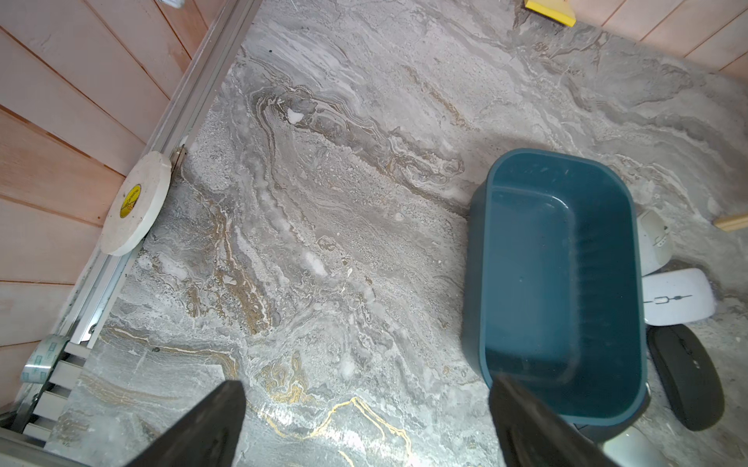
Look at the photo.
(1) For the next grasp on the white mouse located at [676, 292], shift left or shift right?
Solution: Pretty sure it's right.
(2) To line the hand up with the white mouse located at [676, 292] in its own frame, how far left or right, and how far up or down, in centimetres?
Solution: The in-plane displacement from the gripper axis to the white mouse located at [676, 292] amounts to 36.3 cm right and 10.3 cm down.
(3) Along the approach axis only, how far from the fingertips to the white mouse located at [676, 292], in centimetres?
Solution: Around 18.4 cm forward.
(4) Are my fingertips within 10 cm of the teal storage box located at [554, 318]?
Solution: no
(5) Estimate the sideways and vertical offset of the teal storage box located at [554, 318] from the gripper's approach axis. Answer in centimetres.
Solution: Move the gripper 22.0 cm right and 12.9 cm down.
